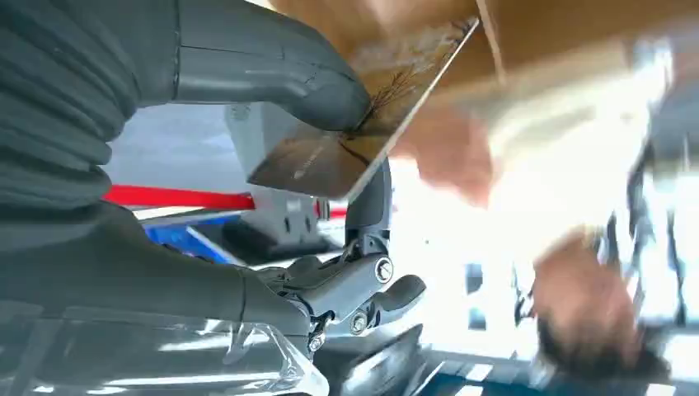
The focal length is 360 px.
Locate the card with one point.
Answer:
(363, 124)

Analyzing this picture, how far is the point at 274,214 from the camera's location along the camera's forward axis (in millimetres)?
1139

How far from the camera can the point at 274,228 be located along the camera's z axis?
1.128 metres

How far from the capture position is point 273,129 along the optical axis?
3.823 feet
